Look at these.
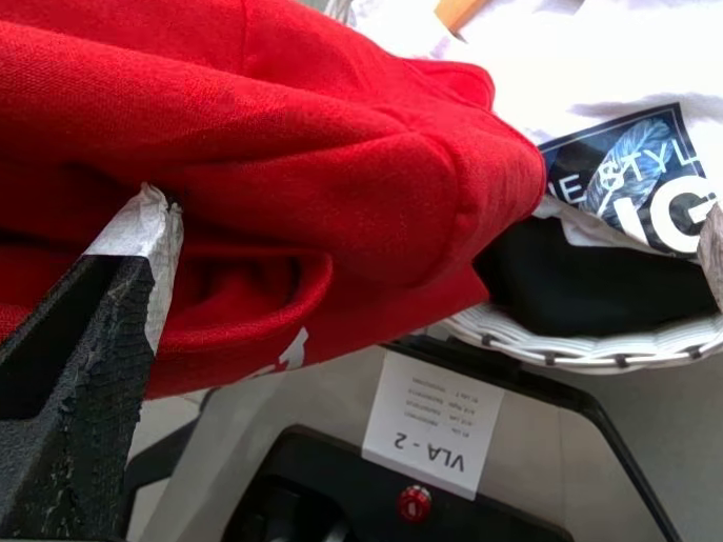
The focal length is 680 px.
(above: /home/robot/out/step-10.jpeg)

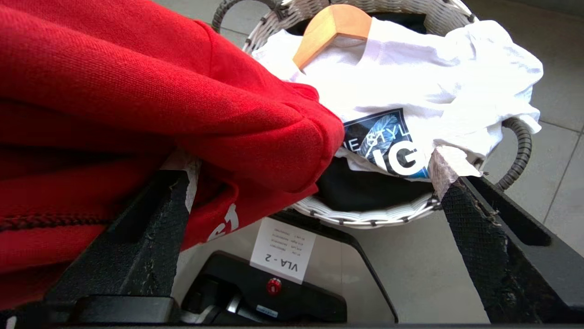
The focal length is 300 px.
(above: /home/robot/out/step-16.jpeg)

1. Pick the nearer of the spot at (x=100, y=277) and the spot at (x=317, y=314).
the spot at (x=100, y=277)
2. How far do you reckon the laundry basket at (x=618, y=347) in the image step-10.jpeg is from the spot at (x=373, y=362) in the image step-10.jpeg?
approximately 0.219 meters
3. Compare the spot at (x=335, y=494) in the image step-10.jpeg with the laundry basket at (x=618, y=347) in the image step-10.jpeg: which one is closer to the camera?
the laundry basket at (x=618, y=347) in the image step-10.jpeg
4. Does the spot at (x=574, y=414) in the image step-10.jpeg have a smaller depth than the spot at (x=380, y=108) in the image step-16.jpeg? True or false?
false
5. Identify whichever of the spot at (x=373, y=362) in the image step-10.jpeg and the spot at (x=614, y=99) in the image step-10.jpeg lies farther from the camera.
the spot at (x=373, y=362) in the image step-10.jpeg
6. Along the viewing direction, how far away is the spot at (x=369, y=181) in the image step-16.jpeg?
approximately 0.444 meters
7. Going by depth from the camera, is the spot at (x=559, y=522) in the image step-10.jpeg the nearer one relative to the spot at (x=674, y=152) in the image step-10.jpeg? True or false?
false
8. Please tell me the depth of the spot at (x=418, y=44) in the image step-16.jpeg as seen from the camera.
approximately 0.396 meters
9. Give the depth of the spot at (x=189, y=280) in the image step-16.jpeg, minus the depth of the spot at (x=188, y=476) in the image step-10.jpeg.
-0.088 meters
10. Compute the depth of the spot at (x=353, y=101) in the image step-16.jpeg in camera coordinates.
approximately 0.413 meters
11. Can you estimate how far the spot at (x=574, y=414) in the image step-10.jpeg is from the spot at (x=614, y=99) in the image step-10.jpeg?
approximately 0.253 meters
